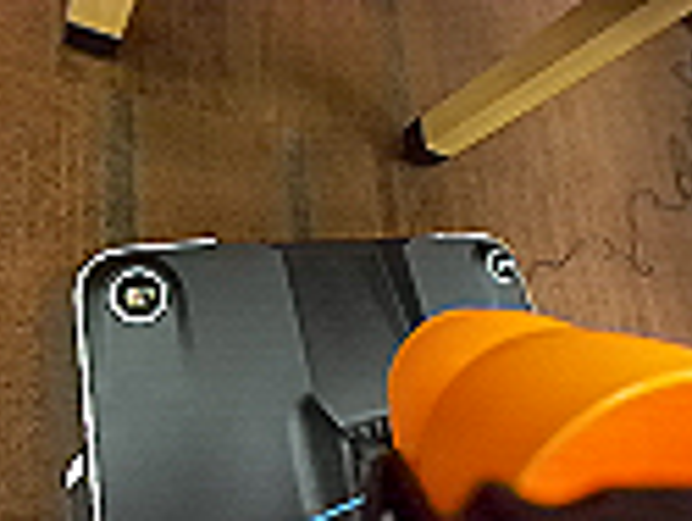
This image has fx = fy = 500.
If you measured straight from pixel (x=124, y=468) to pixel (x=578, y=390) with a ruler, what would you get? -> That's roughly 45.4 centimeters.
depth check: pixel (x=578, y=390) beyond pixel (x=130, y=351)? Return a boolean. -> False
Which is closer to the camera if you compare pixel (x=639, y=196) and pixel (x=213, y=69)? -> Pixel (x=213, y=69), by the look of it.
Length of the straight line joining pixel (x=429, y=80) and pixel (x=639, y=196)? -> Estimated: 91.1 centimeters.
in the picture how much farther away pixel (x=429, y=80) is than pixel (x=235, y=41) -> 28.7 centimeters farther.
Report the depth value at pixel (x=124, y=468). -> Maybe 45.3 centimeters.
